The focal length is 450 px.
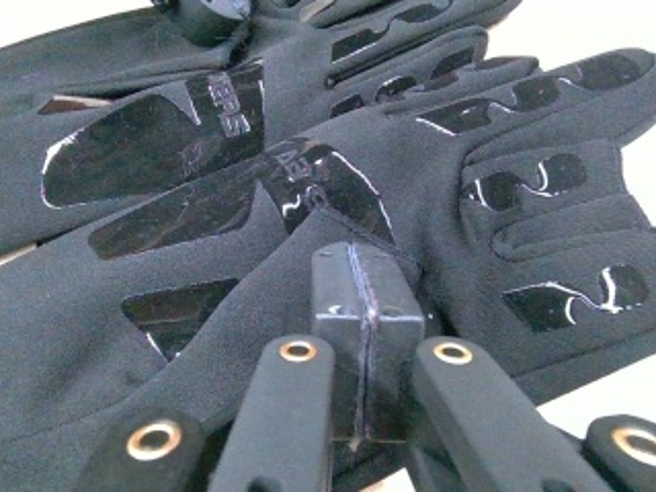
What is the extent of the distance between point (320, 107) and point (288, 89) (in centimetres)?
1.2

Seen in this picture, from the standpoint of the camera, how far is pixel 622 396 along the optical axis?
0.354 ft

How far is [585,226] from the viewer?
12.6 cm

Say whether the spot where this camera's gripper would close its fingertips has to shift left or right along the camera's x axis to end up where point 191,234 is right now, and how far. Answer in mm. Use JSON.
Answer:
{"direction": "left", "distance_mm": 34}

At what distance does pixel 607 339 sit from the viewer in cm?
11.3

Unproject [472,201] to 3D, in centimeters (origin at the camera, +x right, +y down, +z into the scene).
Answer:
(4.1, -1.3, 13.0)

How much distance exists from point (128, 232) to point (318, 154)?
5.0 centimetres

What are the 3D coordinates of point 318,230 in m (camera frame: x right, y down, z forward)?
(-0.002, -0.004, 0.105)

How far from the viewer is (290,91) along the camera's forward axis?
146 mm

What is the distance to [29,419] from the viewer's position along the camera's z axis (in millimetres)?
90

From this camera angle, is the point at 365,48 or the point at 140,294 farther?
the point at 365,48

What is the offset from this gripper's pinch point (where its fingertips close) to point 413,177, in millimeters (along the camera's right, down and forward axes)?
(22, -27, 19)

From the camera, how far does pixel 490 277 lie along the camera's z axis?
0.398 ft

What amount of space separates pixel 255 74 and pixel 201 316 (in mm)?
87

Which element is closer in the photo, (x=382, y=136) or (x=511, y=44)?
(x=382, y=136)

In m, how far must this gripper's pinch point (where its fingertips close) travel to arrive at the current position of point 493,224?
0.047

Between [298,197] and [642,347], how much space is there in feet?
0.300

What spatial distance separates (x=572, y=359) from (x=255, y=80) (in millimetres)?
122

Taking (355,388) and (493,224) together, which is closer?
(355,388)

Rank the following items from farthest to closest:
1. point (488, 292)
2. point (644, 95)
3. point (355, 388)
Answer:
1. point (644, 95)
2. point (488, 292)
3. point (355, 388)

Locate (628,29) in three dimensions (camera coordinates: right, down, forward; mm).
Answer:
(103, -74, 158)

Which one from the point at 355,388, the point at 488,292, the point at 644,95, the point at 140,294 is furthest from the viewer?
the point at 644,95

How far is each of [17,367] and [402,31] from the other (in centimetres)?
14.9

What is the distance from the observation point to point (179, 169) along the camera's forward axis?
130mm

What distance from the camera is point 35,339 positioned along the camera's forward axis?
0.306 feet

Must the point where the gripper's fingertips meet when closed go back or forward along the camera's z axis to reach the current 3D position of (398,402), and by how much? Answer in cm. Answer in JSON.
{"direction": "back", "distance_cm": 4.0}

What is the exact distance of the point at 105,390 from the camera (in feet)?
0.305
